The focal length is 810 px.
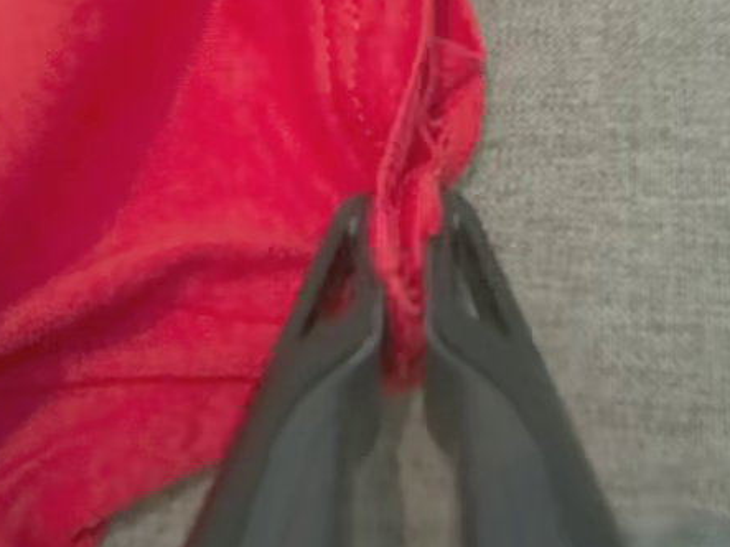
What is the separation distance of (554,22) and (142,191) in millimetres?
61

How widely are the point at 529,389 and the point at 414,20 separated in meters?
0.053

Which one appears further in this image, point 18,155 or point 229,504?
point 18,155

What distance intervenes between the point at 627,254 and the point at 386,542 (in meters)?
0.043

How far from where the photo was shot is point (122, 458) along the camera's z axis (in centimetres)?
9.7

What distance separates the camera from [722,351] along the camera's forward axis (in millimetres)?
94

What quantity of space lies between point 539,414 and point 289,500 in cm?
2.2

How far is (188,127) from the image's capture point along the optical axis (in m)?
0.106

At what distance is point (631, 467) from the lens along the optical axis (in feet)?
0.303

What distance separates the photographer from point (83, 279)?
0.097 m

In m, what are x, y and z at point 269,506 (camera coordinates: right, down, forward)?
(-0.007, 0.018, 0.066)

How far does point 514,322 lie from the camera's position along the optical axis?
8.1cm

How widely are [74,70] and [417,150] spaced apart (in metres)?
0.042

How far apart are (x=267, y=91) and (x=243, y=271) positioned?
2.5 centimetres

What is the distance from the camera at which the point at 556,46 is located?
0.110 metres

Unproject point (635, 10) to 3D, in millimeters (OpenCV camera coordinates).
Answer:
(38, -37, 110)

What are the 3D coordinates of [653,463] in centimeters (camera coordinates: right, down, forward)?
(3.1, 2.0, 9.2)

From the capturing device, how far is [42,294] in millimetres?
96

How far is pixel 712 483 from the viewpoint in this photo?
3.57 inches
